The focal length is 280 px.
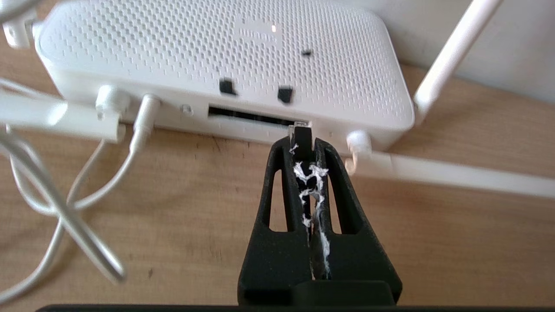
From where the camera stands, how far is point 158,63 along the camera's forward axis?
0.463ft

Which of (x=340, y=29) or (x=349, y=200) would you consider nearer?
(x=349, y=200)

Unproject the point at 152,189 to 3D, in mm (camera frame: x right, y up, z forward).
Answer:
(-65, -15, 146)

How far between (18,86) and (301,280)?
18.2cm

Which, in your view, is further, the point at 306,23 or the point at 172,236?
the point at 306,23

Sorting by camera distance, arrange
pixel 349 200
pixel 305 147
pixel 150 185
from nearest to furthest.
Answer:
pixel 349 200
pixel 305 147
pixel 150 185

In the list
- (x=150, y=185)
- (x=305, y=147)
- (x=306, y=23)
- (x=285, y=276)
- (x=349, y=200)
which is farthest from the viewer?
(x=306, y=23)

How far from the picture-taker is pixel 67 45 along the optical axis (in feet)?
0.43

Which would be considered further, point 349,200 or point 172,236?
point 172,236

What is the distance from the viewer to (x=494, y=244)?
0.588ft

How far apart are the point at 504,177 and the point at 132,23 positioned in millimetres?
257

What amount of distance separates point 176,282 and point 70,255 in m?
0.05

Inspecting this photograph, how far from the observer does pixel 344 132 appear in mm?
166

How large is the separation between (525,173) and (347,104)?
17.0 centimetres

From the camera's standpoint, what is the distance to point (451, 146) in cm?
21.9

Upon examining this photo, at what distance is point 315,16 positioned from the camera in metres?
0.20

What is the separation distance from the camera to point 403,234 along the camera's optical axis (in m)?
0.17

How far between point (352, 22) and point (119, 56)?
15.8cm

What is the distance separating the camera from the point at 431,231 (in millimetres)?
175

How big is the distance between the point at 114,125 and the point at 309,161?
3.55 inches

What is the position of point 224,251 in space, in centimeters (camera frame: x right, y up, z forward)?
(-2.7, -4.5, 14.0)

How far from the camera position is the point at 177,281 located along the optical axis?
12.8 centimetres

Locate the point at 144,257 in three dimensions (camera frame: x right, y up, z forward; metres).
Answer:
(-0.062, -0.045, 0.130)
